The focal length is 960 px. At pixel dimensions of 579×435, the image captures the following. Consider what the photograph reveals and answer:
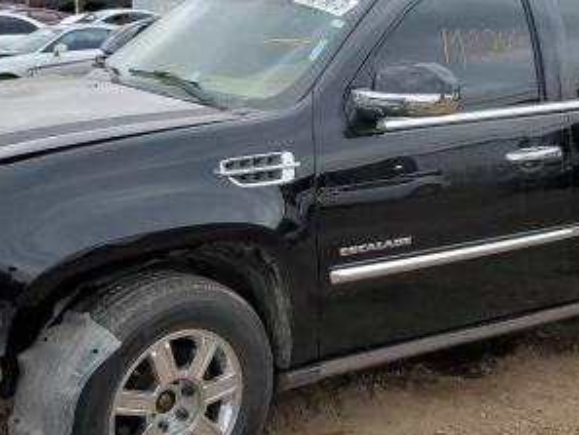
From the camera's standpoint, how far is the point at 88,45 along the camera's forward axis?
14904 millimetres

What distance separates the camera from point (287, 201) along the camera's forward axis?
10.8 feet

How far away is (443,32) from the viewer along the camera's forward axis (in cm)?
375

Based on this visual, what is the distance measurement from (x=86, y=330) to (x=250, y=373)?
1.99 ft

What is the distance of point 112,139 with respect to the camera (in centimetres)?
308

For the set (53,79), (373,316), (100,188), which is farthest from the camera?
(53,79)

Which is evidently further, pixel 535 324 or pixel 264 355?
pixel 535 324

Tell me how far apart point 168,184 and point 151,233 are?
0.57 ft

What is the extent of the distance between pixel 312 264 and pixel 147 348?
2.24 ft

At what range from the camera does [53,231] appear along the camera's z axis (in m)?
2.87

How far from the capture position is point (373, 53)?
11.6 feet

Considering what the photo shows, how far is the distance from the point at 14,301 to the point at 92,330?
246 millimetres

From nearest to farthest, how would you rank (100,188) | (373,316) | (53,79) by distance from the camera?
(100,188) → (373,316) → (53,79)

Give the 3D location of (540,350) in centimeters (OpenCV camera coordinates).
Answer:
(128, 67, 483)

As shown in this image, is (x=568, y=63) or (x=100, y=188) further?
(x=568, y=63)

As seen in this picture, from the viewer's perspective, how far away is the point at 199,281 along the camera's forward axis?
10.4 ft

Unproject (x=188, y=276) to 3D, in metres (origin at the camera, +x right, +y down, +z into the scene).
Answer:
(-0.34, 0.19, 3.19)

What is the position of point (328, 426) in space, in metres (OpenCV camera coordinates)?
(0.16, 0.87, 3.98)

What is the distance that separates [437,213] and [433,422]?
96 centimetres

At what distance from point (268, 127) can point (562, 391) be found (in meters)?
2.04

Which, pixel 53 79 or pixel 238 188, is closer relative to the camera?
pixel 238 188

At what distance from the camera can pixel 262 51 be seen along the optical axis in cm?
376

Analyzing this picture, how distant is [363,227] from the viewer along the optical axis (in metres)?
3.45
